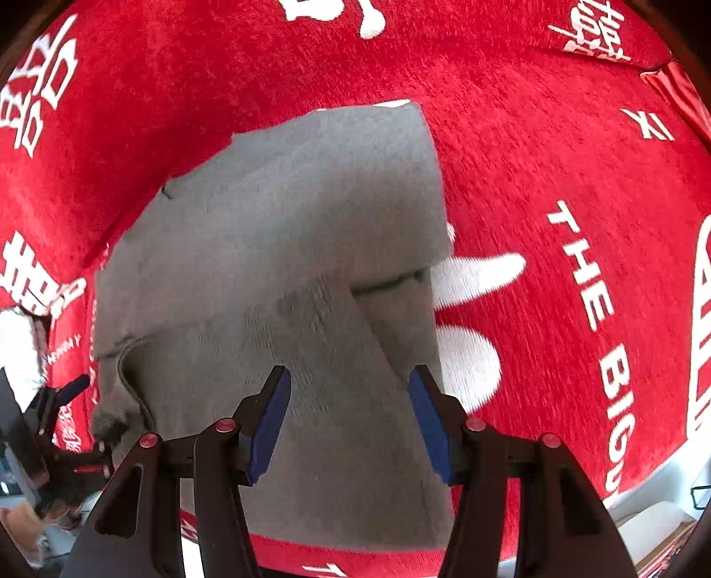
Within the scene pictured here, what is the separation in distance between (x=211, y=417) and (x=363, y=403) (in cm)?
11.3

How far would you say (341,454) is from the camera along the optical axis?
14.2 cm

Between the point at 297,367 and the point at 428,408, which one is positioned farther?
the point at 297,367

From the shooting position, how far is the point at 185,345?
7.76 inches

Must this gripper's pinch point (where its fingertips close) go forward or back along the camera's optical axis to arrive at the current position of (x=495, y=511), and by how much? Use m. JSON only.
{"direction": "back", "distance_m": 0.086}

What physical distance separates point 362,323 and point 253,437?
10.8cm

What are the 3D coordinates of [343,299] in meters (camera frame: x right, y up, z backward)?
(-0.005, 0.000, -0.180)

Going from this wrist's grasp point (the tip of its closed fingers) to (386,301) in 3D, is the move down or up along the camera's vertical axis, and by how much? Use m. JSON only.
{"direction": "up", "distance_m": 0.035}

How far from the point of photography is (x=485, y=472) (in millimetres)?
56

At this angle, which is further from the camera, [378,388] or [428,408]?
[378,388]

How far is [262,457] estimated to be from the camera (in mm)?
75

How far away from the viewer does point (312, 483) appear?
0.138 m

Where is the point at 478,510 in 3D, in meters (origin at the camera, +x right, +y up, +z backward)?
(0.030, -0.049, -0.045)

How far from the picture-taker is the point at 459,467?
64 millimetres

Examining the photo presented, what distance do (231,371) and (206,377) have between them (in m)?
0.025

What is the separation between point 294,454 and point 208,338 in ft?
0.365

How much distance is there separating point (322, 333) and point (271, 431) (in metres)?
0.090

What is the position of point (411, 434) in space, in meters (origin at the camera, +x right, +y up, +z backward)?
(0.033, -0.074, -0.136)

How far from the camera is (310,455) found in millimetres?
146

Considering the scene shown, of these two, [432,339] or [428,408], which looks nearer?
[428,408]

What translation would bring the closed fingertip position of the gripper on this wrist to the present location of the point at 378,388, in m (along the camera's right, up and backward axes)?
(0.015, -0.015, -0.025)

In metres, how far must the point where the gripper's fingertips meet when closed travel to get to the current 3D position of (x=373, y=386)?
0.032

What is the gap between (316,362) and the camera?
169 millimetres

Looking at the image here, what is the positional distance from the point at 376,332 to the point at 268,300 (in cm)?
8.1

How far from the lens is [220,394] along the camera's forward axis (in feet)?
0.569
